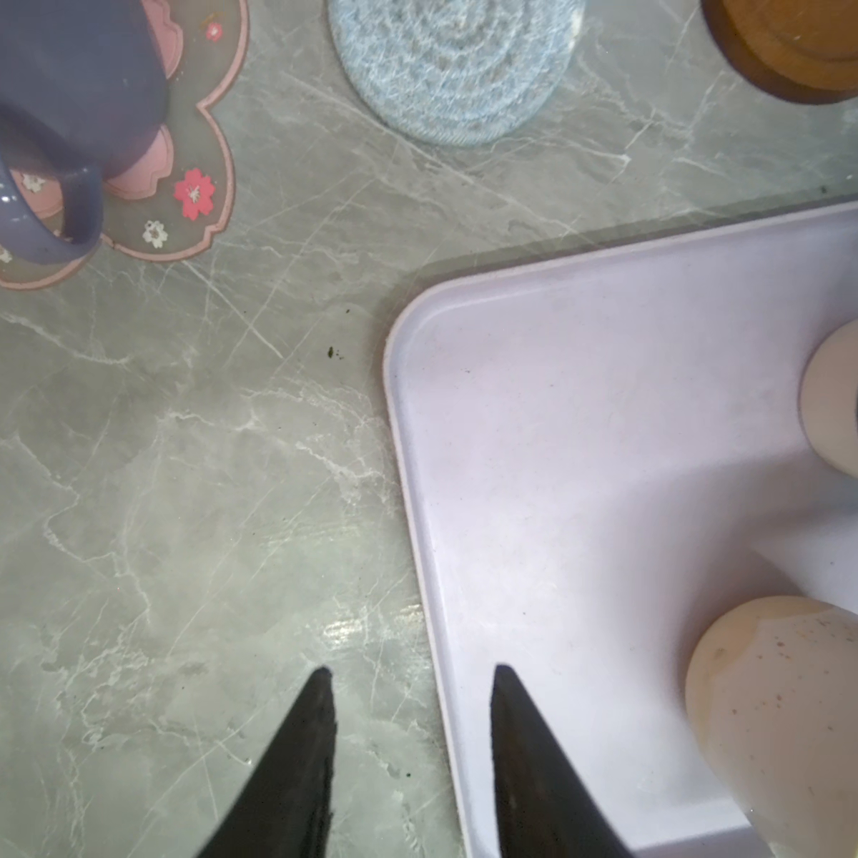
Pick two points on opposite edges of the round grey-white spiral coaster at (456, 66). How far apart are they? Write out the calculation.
Physical span ~ 8.9 cm
Edges: (347, 72), (563, 72)
Apparent span = 563 - 347 = 216 px
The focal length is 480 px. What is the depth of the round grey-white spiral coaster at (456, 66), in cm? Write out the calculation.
Depth = focal length * physical span / apparent span = 480 * 8.9 / 216 = 19.8 cm
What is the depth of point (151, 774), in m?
0.23
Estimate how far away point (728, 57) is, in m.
0.20
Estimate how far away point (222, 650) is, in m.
0.22
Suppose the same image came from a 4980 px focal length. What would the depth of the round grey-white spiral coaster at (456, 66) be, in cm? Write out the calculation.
Depth = focal length * physical span / apparent span = 4980 * 8.9 / 216 = 205.2 cm
